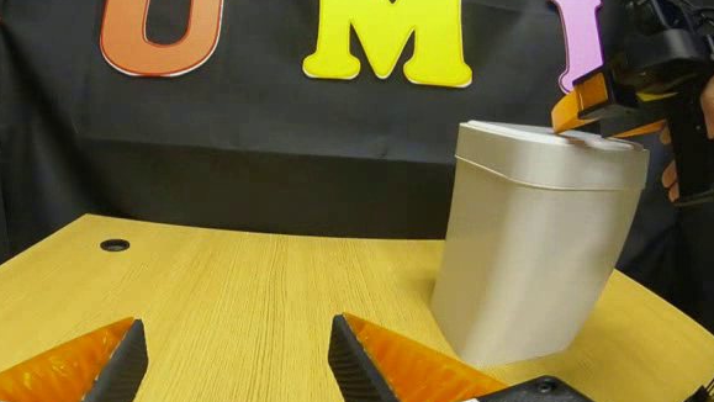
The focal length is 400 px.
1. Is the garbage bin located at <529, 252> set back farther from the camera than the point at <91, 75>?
no
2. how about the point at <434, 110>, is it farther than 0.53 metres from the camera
yes
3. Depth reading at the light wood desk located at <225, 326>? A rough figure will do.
0.41 metres
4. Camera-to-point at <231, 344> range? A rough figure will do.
0.38 metres
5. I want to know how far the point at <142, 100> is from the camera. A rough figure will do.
0.63 metres
